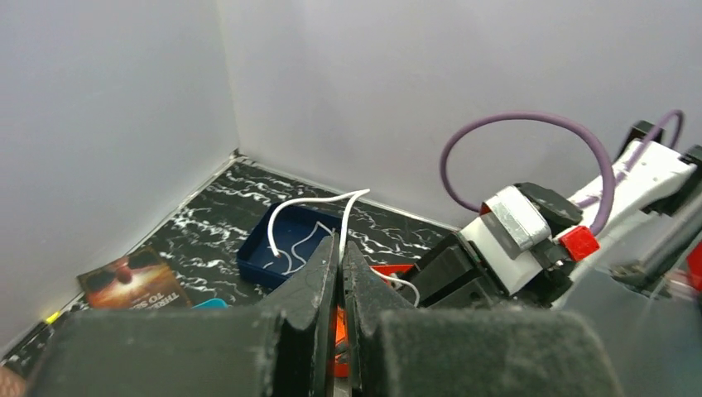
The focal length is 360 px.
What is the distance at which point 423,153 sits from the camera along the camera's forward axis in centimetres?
80.8

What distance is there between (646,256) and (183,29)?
107.4 centimetres

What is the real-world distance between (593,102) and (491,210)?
51.3 centimetres

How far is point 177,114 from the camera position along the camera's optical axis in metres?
0.809

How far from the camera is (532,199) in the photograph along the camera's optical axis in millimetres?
291

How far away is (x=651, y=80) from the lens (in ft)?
1.828

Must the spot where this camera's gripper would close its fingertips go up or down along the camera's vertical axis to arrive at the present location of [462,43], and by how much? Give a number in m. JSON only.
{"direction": "up", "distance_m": 0.302}

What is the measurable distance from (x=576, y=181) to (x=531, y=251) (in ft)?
1.870

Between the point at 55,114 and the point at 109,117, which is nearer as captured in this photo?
the point at 55,114

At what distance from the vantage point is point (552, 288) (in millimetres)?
327

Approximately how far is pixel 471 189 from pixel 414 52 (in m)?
0.328

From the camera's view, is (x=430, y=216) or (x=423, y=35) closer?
(x=423, y=35)

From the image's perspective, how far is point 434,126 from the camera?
75.6 centimetres

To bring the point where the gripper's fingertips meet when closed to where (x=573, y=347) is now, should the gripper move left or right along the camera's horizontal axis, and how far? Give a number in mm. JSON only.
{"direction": "right", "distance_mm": 23}

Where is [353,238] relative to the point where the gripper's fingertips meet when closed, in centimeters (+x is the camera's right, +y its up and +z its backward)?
(2.2, -6.6, -66.7)

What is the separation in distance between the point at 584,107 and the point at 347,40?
457 millimetres

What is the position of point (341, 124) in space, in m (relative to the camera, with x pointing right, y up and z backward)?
(-0.007, 0.185, -0.855)

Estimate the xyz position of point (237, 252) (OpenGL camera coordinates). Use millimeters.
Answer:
(-211, -100, -702)

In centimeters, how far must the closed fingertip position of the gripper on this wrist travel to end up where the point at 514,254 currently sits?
15.7

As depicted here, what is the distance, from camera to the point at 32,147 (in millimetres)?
561

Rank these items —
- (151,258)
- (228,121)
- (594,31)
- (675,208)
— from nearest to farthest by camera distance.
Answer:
(675,208)
(594,31)
(151,258)
(228,121)

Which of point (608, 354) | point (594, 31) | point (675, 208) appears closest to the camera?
point (675, 208)

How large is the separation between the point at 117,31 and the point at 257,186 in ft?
1.449

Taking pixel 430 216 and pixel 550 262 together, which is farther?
pixel 430 216

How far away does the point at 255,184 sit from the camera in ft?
3.097

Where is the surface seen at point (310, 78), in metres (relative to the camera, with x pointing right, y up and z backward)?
(-0.077, 0.282, -0.814)

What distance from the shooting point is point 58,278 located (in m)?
0.659
